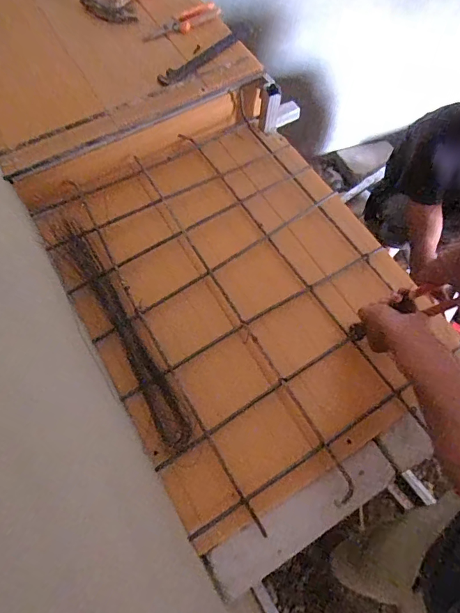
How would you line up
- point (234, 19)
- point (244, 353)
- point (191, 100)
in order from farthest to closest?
1. point (234, 19)
2. point (191, 100)
3. point (244, 353)

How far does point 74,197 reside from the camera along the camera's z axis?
2.718 ft

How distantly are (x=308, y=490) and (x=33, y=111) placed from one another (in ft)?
2.663

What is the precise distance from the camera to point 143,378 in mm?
656

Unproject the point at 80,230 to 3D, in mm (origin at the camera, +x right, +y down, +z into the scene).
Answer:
(-275, -140, 768)

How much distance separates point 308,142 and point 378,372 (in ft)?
4.815

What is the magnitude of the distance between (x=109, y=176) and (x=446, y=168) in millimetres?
948

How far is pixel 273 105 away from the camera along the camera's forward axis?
2.875 feet

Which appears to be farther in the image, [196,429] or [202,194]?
[202,194]

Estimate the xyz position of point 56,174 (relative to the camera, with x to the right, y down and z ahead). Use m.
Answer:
(-0.336, -0.255, 0.809)

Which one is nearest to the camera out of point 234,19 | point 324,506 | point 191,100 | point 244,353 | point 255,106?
point 324,506

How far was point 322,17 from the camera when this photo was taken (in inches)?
53.70

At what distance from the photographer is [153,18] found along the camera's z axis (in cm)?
96.8

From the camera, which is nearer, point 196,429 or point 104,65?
point 196,429

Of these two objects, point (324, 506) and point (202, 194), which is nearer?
point (324, 506)

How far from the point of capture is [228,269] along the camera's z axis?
0.746 m

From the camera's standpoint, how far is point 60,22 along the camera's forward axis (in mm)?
925

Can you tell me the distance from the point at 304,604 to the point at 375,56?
184.9cm

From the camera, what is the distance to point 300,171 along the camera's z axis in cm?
85.2

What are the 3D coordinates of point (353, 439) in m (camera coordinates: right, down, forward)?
(0.186, 0.202, 0.633)

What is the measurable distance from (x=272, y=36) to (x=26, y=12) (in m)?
0.844

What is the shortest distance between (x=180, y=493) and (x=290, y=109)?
0.830 meters

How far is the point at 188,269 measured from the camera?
0.867m
